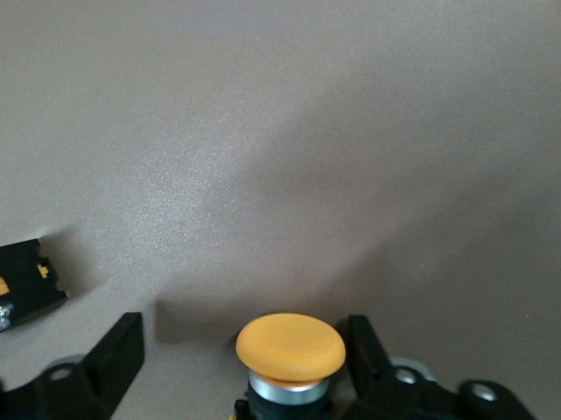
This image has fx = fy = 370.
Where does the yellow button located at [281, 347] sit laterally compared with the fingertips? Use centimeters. My estimate is 1.3 cm right.
